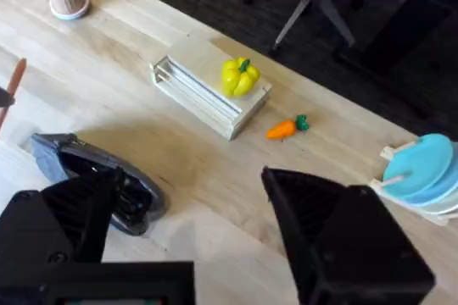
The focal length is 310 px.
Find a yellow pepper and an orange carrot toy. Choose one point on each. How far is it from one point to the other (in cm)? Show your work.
Yellow pepper: pixel (240, 73), depth ≈ 47.7 cm
Orange carrot toy: pixel (285, 128), depth ≈ 53.7 cm
Difference across the image ≈ 11.9 cm
Depth difference = 53.7 − 47.7 = 6.0 cm
Distance = √(difference across the image² + depth difference²) = √(11.9² + 6.0²) = 13.3 cm
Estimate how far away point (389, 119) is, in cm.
155.2
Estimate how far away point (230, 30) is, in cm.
175.1
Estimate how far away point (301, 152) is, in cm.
54.9
